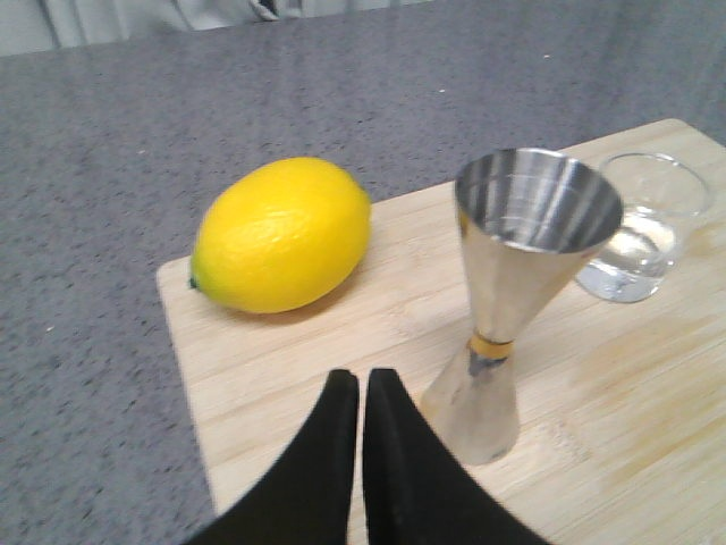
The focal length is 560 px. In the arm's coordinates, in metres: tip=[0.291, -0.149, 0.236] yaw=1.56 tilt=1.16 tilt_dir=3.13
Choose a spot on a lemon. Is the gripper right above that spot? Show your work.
Lemon: pixel (284, 235)
Going straight down, the gripper lands: below the picture
Gap right in the picture ≈ -0.031 m
Gap up in the picture ≈ 0.112 m
Picture right, in the arm's axes = (cos(yaw), sin(yaw)) = (cos(1.56), sin(1.56)) = (0.011, 1.000)
Picture up, in the arm's axes = (-sin(yaw), cos(yaw)) = (-1.000, 0.011)
Move = gap right · picture right + gap up · picture up = -0.031 · (0.011, 1.000) + 0.112 · (-1.000, 0.011) = (-0.112, -0.030) m
Target = tip + move = (0.291, -0.149) + (-0.112, -0.030) = (0.179, -0.179) m
Length of the move = √((-0.112)² + (-0.030)²) = 0.116 m
Lined up (within 0.02 m)? 0.116 ≥ 0.02, so no
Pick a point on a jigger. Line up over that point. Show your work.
Jigger: pixel (538, 212)
Going straight down, the gripper lands: below the picture
Gap right in the picture ≈ 0.055 m
Gap up in the picture ≈ 0.073 m
Picture right, in the arm's axes = (cos(yaw), sin(yaw)) = (cos(1.56), sin(1.56)) = (0.011, 1.000)
Picture up, in the arm's axes = (-sin(yaw), cos(yaw)) = (-1.000, 0.011)
Move = gap right · picture right + gap up · picture up = 0.055 · (0.011, 1.000) + 0.073 · (-1.000, 0.011) = (-0.072, 0.056) m
Target = tip + move = (0.291, -0.149) + (-0.072, 0.056) = (0.219, -0.093) m
Length of the move = √((-0.072)² + 0.056²) = 0.091 m
Lined up already (within 0.02 m)? 0.091 ≥ 0.02, so no
